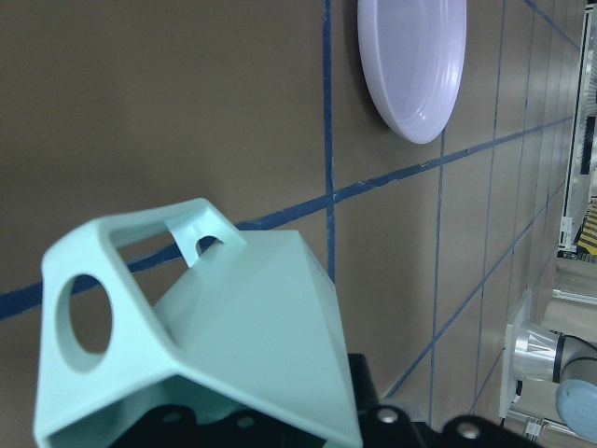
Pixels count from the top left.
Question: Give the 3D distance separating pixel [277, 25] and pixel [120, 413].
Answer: 22.3 centimeters

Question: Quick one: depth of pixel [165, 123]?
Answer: 20.2 centimeters

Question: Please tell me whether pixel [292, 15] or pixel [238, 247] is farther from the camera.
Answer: Pixel [292, 15]

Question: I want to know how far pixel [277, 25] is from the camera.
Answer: 25.6 centimeters

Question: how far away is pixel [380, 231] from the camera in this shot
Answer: 40.3 centimeters

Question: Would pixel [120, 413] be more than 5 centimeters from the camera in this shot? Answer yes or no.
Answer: Yes

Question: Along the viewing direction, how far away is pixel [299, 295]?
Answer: 14.3 centimeters

